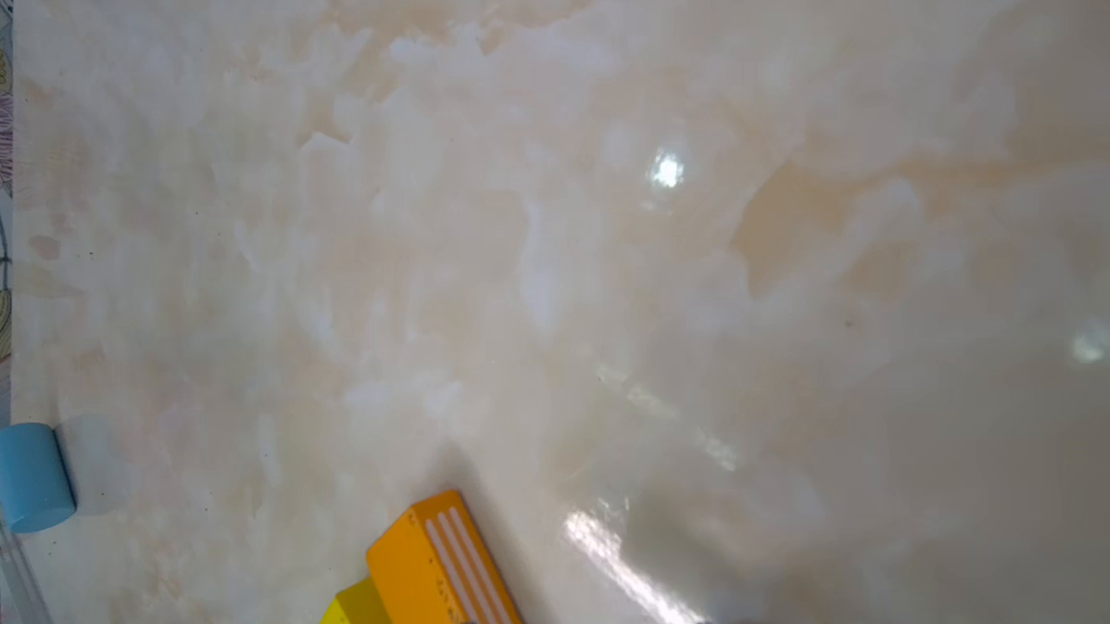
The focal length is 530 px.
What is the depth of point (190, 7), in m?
0.20
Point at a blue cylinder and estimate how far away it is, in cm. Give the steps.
Location: (26, 462)
Opposite edges: (16, 424), (44, 529)
Apparent span = sqrt((44 - 16)**2 + (529 - 424)**2) = 109 px
Real span ~ 6.2 cm
Distance = focal length * real span / apparent span = 530 * 6.2 / 109 = 30.1 cm
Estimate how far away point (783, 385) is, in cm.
9.3
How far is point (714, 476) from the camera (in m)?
0.10
